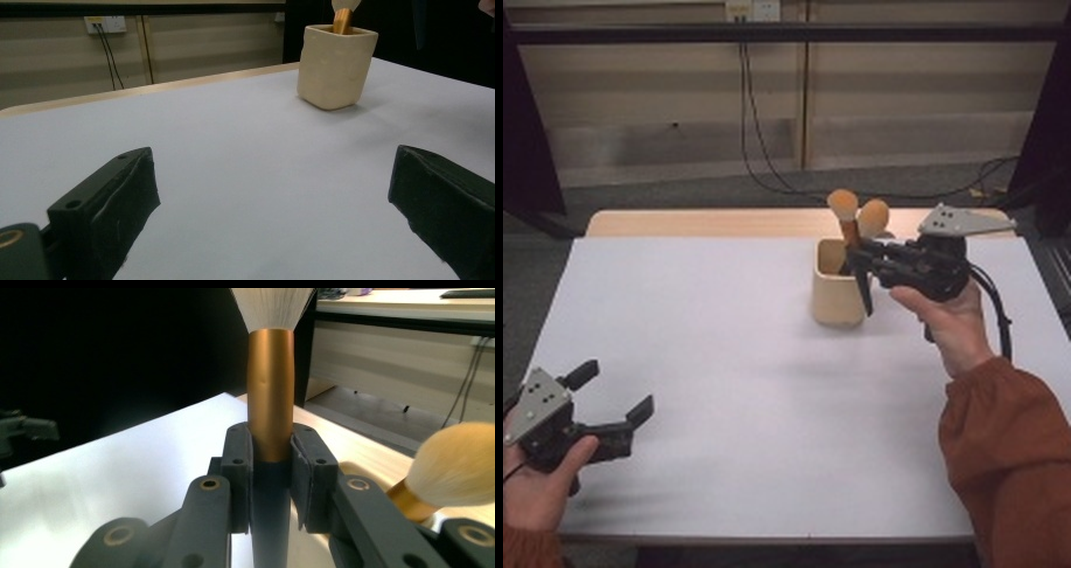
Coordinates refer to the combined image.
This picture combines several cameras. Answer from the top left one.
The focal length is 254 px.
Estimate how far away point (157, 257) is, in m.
0.173
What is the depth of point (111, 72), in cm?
132.1
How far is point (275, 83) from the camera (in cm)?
47.3
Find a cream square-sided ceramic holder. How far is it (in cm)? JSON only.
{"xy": [335, 67], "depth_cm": 34.0}
